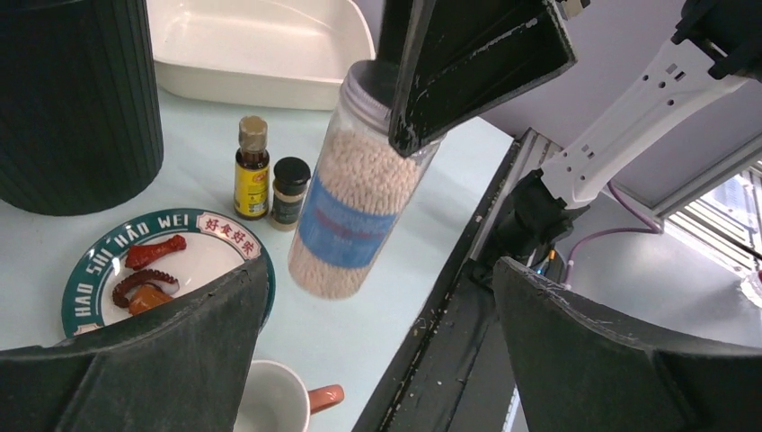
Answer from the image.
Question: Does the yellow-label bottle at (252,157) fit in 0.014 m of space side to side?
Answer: No.

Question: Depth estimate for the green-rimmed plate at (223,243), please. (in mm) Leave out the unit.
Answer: 464

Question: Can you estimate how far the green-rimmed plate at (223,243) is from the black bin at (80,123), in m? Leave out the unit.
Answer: 0.185

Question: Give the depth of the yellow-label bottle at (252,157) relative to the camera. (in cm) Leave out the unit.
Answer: 41.2

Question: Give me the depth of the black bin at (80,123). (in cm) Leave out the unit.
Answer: 34.5

